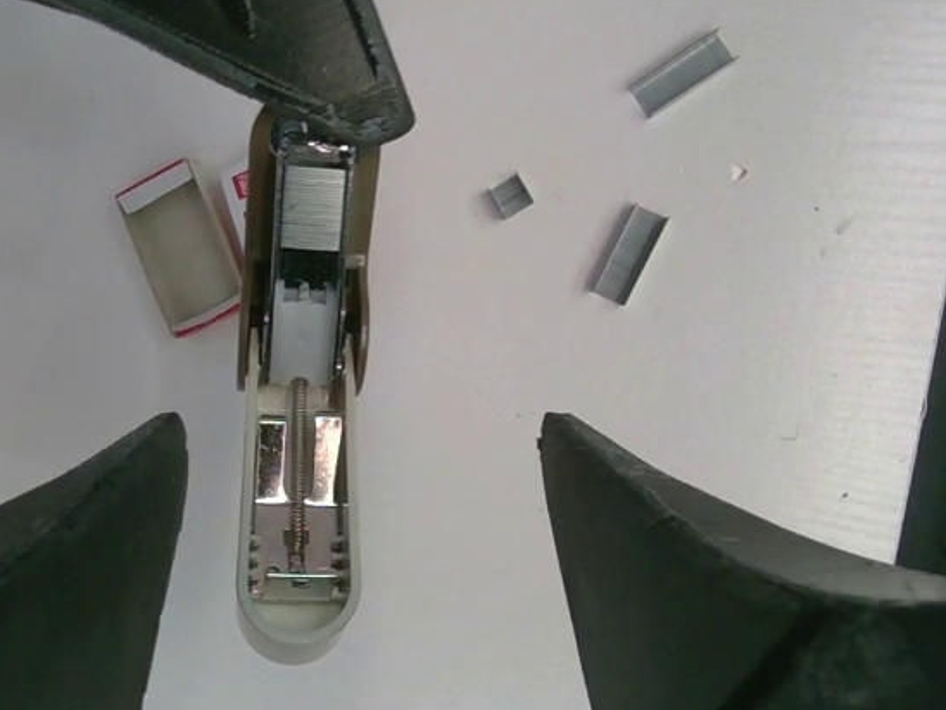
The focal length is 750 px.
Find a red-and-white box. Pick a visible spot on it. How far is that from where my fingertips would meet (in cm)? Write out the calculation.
Where the fingertips would meet: at (363, 431), depth ~ 14.9 cm
Red-and-white box: at (176, 234), depth ~ 32.1 cm
Ahead = object depth - fingertip depth = 32.1 - 14.9 = 17.2 cm
Right of the fingertips ~ -8.3 cm
Down from the fingertips ~ -6.5 cm
Distance = sqrt(ahead**2 + right**2 + down**2) = sqrt(17.2**2 + (-8.3)**2 + (-6.5)**2) = 20.2 cm
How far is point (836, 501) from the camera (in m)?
0.26
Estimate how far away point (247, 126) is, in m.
0.31
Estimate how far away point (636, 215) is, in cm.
27.1
